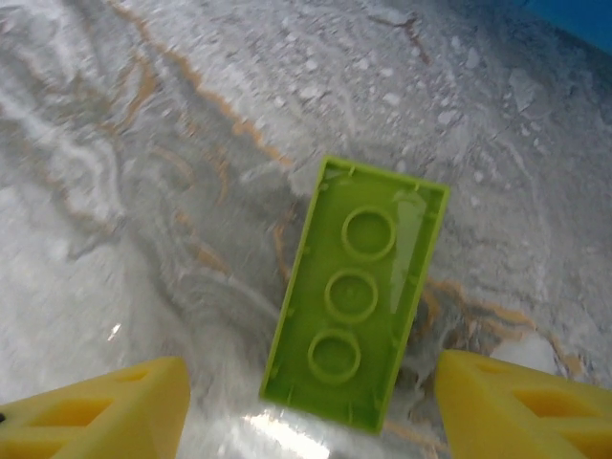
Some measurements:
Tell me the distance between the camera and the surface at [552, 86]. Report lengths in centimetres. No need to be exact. 10
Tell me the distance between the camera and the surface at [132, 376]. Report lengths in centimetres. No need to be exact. 8
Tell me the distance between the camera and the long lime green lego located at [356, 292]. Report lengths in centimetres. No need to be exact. 9
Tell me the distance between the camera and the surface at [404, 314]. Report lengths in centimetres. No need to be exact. 9
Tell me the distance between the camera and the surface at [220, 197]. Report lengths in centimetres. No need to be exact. 11
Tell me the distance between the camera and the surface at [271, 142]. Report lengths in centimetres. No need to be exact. 11
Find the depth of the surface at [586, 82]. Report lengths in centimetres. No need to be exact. 10
